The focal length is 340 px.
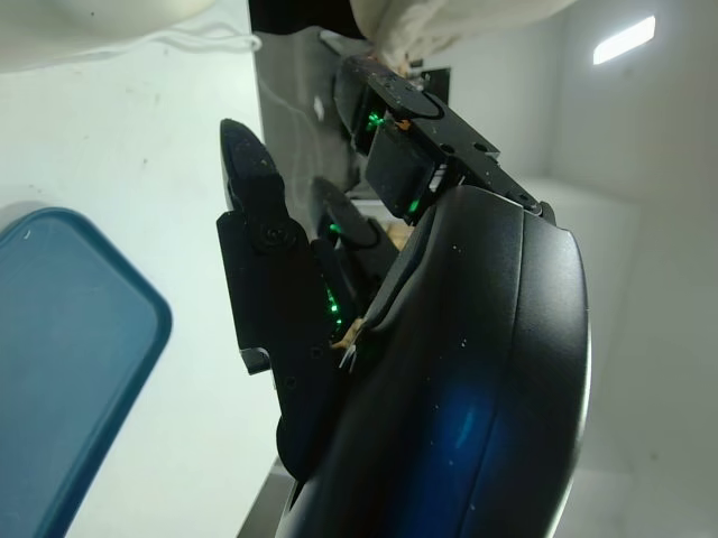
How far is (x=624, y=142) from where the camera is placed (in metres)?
3.212

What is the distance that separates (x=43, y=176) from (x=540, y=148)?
14.756ft

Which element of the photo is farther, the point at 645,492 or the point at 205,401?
the point at 645,492

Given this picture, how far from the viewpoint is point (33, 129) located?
21.4 centimetres

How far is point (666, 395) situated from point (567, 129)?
9.287 ft

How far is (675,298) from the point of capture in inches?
113.26

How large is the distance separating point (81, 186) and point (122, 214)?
0.135 feet

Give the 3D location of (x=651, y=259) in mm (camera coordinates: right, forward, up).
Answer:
(2795, 3050, 37)

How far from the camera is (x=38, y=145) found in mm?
219

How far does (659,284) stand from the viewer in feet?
9.843

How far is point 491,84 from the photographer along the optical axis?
3.741 m

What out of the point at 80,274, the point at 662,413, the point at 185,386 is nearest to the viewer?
the point at 80,274

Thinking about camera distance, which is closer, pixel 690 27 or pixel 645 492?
pixel 690 27

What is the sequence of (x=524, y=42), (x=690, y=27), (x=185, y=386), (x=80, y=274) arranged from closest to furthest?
(x=80, y=274), (x=185, y=386), (x=690, y=27), (x=524, y=42)

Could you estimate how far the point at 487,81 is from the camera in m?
3.737

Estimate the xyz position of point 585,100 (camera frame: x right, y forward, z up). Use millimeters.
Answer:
(2531, 3539, 1734)

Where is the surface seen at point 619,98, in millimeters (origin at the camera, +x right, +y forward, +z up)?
(2658, 3222, 1611)

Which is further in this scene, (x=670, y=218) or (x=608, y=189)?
(x=608, y=189)

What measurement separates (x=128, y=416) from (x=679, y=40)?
433.2 cm

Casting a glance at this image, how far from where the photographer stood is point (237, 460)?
1.652ft

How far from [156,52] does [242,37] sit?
170mm

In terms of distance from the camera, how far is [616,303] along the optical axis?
3362 millimetres

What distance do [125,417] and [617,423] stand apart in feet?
14.949
